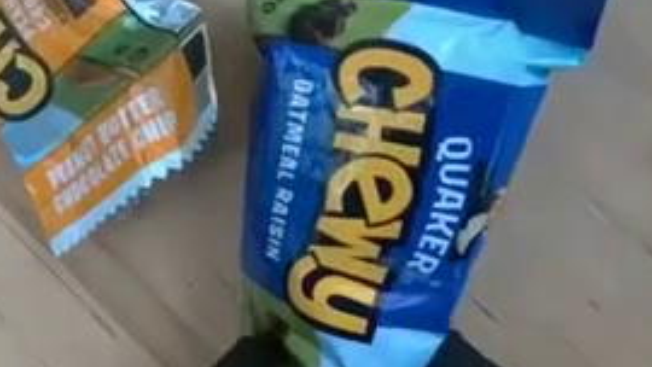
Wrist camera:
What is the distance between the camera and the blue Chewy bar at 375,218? The depth is 83 millimetres.
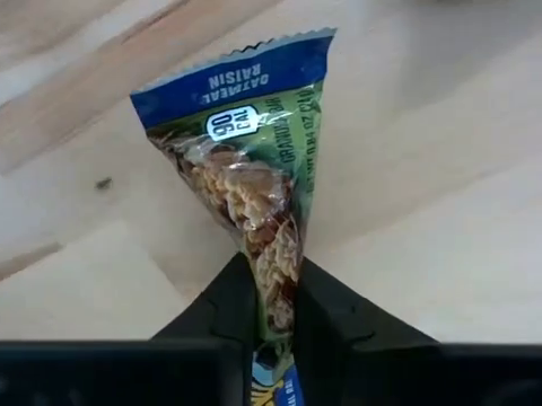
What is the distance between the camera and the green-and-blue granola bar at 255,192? The depth is 83 millimetres.
